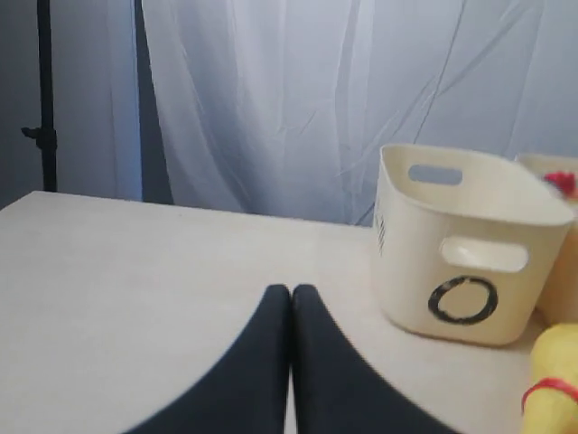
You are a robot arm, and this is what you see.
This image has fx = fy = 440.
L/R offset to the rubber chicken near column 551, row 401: right 18.2 centimetres
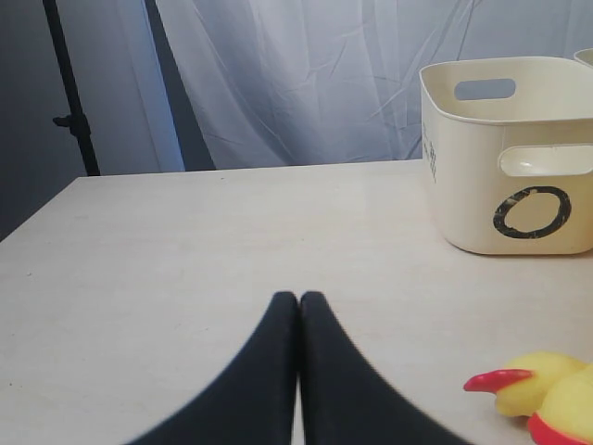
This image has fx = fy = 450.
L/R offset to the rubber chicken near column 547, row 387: right 14.2 centimetres
